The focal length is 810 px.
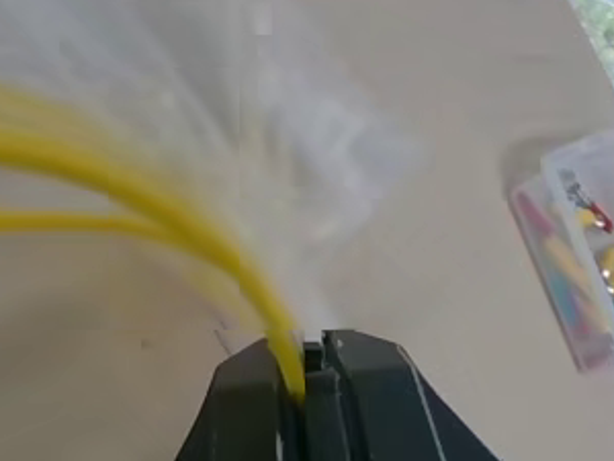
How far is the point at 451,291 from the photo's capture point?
0.228m

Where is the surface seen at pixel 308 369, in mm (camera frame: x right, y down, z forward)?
(0, 15, 87)

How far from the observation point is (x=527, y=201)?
28.0cm

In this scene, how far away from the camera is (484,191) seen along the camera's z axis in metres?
0.271

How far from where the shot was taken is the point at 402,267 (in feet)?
0.688

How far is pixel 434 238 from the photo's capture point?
233 millimetres

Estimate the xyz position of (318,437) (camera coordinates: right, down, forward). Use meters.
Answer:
(0.001, 0.019, 0.074)

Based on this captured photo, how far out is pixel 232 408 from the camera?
3.03 inches

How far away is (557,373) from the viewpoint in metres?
0.255

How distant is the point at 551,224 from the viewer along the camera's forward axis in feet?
0.934

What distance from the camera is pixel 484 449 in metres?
0.072
